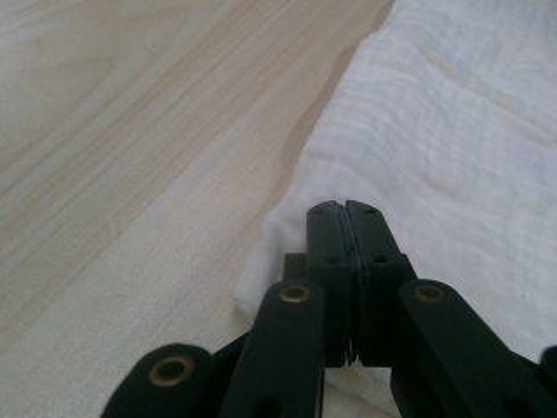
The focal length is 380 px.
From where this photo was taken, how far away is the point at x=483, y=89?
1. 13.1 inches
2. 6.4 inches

2

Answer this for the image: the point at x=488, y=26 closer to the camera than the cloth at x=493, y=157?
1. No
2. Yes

1

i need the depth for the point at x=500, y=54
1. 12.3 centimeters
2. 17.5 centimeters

2

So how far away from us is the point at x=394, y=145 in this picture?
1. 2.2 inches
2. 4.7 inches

2

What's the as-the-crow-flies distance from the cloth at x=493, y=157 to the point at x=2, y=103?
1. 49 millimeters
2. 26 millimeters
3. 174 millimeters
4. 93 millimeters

3

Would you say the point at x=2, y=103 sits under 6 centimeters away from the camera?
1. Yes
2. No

2

